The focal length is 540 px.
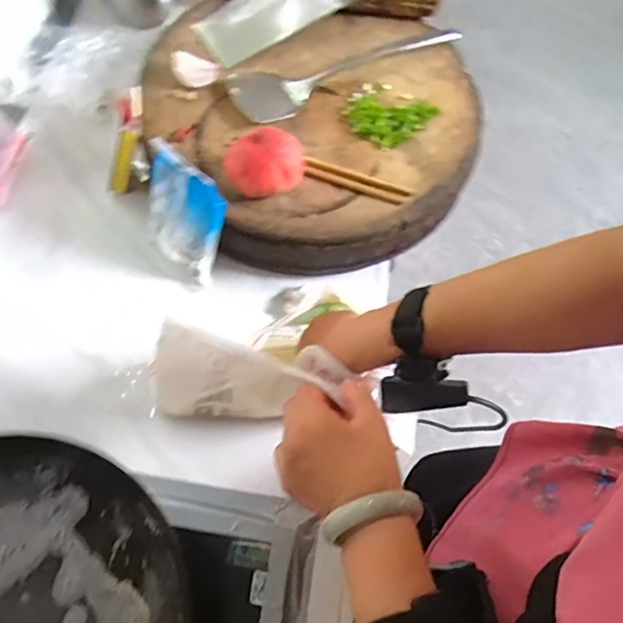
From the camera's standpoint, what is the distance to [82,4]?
94.5 cm

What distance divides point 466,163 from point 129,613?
2.081ft

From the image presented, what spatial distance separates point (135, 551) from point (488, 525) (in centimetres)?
29.7

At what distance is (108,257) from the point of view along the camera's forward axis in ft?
2.345

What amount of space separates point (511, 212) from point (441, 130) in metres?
1.178

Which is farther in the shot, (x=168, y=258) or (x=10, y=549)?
(x=168, y=258)

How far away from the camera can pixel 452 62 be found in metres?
0.805

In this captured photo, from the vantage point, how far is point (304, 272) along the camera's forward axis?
0.711 meters

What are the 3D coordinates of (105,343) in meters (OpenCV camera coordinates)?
(-0.257, 0.040, 0.667)

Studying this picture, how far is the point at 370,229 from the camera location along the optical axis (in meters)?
0.661

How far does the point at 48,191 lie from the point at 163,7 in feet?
1.339

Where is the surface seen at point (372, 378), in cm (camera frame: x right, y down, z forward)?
(5.5, 6.1, 48.3)

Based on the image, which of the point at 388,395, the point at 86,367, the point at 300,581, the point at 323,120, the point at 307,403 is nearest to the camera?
the point at 307,403

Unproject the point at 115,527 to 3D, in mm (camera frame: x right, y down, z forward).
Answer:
(-171, 189, 467)

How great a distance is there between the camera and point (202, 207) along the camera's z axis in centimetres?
64.3

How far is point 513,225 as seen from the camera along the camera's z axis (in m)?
1.796

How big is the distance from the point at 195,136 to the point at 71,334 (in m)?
0.300

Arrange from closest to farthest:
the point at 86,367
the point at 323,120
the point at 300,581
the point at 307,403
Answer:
the point at 307,403, the point at 300,581, the point at 86,367, the point at 323,120

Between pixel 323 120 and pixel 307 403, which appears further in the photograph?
pixel 323 120

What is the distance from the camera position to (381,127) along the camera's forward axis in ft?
2.381

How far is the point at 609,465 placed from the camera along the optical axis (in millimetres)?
406

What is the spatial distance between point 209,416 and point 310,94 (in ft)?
1.511

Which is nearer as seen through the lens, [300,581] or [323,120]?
[300,581]
